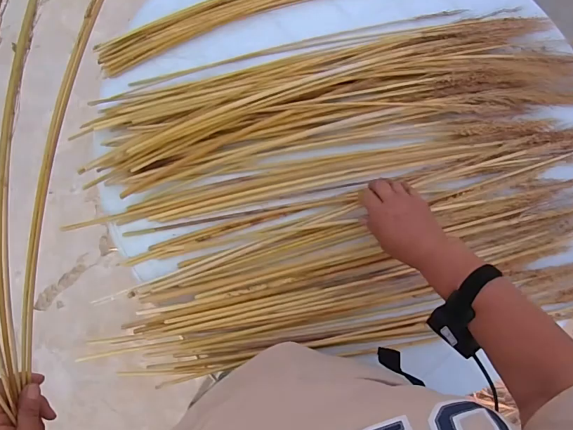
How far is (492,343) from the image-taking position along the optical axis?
0.366 meters

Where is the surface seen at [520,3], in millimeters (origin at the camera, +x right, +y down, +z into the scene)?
(452, -433, 688)

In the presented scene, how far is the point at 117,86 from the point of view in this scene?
0.624 metres

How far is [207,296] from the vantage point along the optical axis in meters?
0.562

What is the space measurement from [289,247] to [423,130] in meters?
0.263

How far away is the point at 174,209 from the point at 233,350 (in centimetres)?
21.0

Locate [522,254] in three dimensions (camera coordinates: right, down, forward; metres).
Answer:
(0.361, 0.052, 0.590)

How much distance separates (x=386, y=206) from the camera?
0.501 meters

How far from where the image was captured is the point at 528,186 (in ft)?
1.986

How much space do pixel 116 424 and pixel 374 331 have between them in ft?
3.393

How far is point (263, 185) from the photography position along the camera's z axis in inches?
23.63

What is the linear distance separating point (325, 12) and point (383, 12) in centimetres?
9.9

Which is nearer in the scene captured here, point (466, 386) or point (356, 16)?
point (466, 386)

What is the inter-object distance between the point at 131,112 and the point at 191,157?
120mm

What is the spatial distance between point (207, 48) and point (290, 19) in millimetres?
138

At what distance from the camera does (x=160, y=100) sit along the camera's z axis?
1.964 ft

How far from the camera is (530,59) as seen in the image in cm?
63.3

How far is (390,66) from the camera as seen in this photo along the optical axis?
608 mm

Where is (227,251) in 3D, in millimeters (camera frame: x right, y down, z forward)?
(-79, 49, 580)
